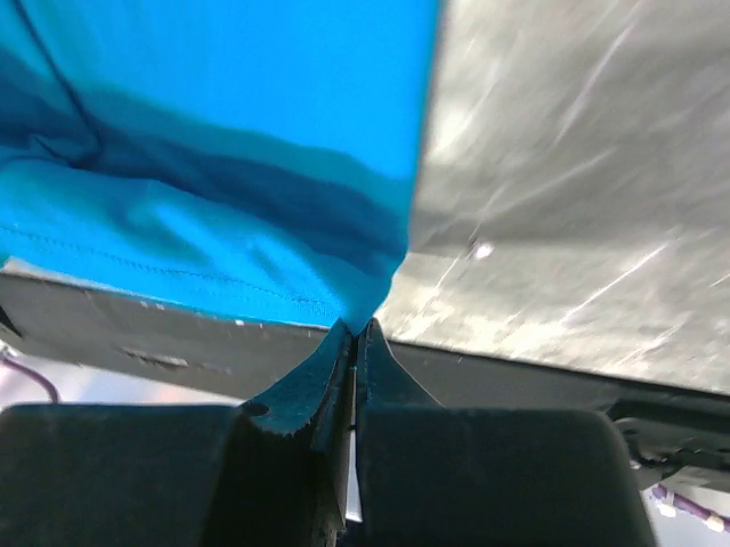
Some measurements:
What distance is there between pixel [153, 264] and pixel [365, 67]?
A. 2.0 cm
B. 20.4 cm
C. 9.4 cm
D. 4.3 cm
C.
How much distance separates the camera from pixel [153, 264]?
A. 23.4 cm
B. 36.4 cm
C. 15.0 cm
C.
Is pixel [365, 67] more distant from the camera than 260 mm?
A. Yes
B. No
B.
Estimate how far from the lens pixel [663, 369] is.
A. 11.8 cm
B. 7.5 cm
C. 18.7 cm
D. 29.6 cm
C.
